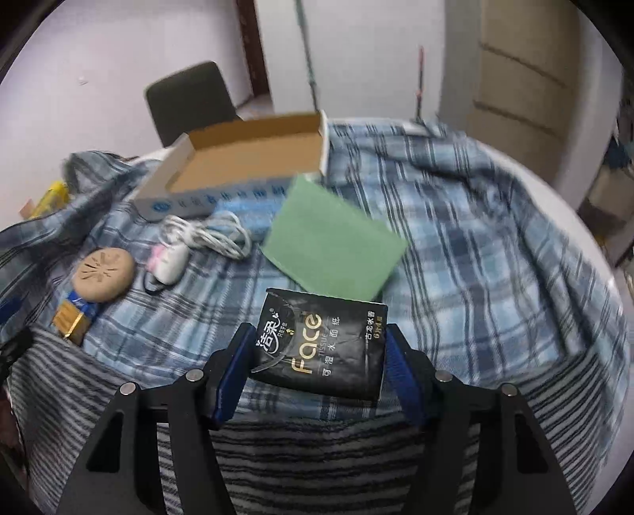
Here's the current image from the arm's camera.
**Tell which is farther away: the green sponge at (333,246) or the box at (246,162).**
box

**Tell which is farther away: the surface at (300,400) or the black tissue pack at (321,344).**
surface at (300,400)

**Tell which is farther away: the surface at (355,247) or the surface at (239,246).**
surface at (239,246)

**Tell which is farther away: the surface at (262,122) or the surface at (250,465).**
surface at (262,122)

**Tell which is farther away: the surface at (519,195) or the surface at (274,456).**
surface at (519,195)

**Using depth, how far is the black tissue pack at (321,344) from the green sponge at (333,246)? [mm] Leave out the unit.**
76

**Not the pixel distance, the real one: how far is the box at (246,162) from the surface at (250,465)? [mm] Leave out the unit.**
343

